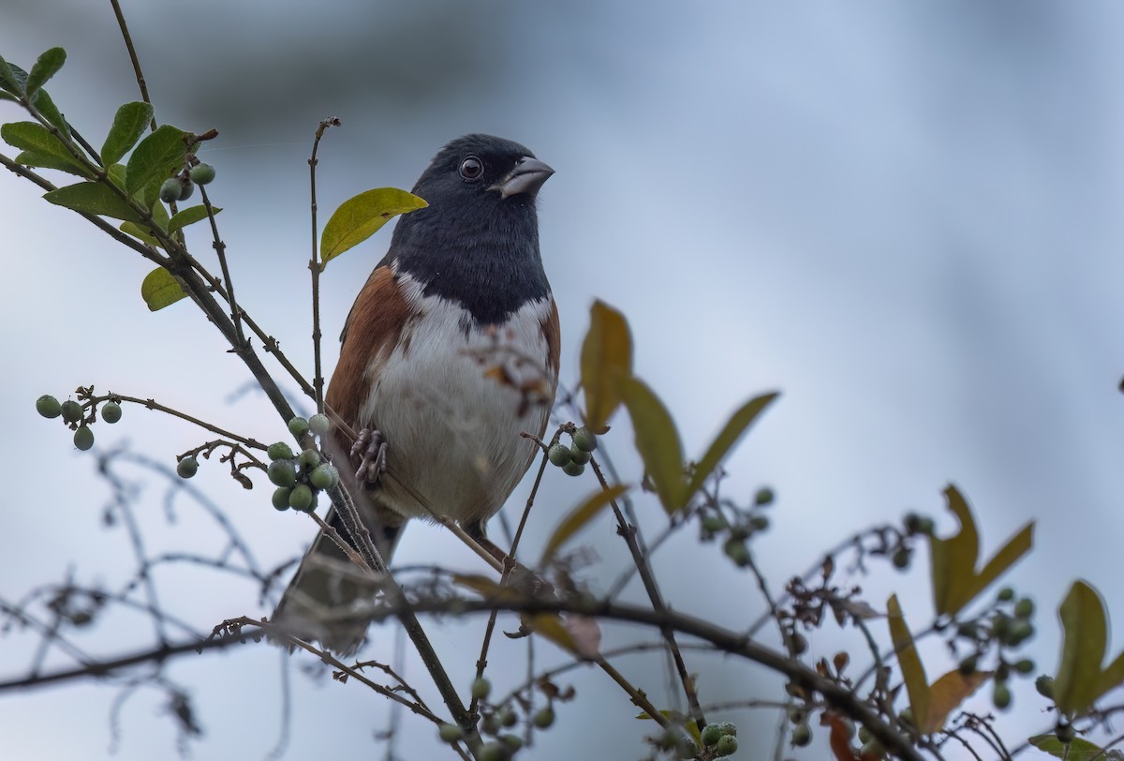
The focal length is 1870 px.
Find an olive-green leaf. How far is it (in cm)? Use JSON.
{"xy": [605, 364], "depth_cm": 52.1}
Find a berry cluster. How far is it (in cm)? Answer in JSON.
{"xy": [300, 468], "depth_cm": 70.0}
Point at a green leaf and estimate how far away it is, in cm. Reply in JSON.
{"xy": [909, 660], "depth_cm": 55.3}
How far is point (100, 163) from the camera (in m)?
0.721
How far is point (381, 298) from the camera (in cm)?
103.7
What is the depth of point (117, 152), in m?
0.713
